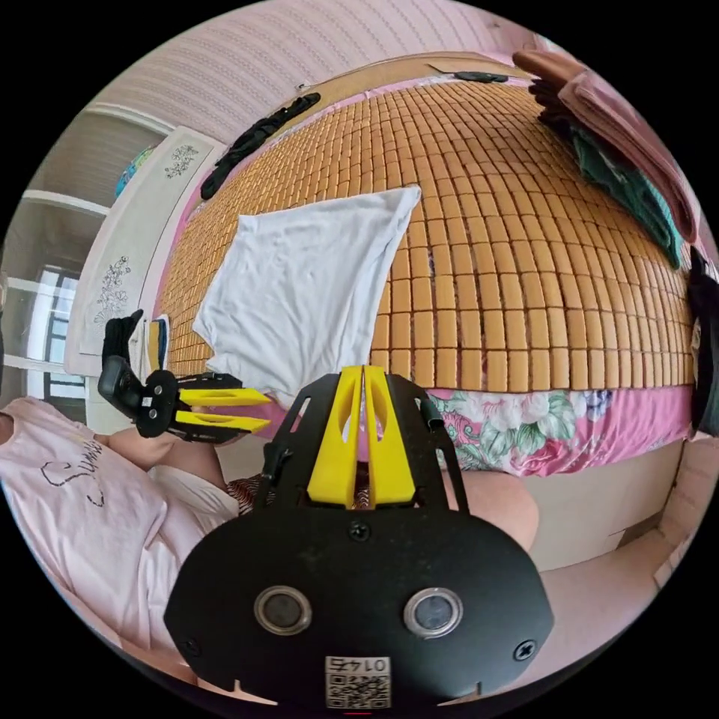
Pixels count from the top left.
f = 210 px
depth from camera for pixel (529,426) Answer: 0.155 m
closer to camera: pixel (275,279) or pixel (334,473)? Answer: pixel (334,473)
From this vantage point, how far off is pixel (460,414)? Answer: 0.185 m
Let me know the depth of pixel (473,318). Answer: 0.181 m
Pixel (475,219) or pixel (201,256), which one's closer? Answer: pixel (475,219)
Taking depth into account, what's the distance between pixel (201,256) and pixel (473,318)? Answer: 0.755 m
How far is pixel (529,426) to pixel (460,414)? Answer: 0.071 m
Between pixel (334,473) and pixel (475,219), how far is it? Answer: 0.270 m
